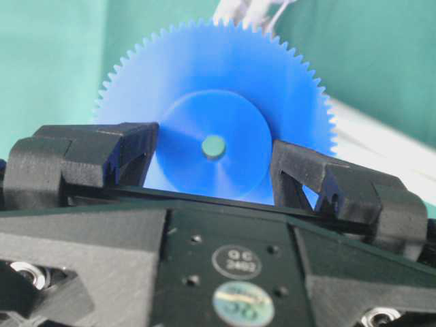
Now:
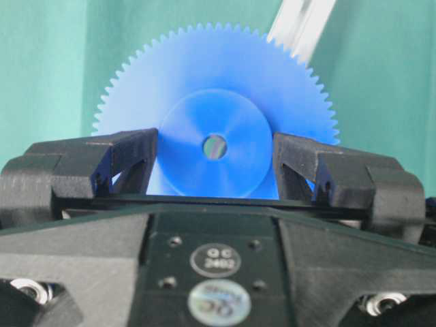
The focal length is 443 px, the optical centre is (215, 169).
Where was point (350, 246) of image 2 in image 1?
moved
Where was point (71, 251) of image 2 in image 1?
moved
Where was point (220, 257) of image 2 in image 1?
moved
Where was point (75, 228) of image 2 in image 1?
moved
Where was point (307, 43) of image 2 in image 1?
out of view
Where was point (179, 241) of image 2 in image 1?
moved
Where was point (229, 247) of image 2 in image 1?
moved
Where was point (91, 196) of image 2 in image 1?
moved
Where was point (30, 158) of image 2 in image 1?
moved
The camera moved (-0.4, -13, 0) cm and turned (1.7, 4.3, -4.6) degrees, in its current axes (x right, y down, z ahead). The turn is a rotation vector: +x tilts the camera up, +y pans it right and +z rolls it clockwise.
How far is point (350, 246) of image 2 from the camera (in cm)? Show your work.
Match in image 1: it moved, so can't triangulate
Depth by eye ~ 9.1 cm
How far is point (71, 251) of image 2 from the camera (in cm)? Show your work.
Match in image 1: it moved, so can't triangulate
Depth by eye ~ 8.6 cm
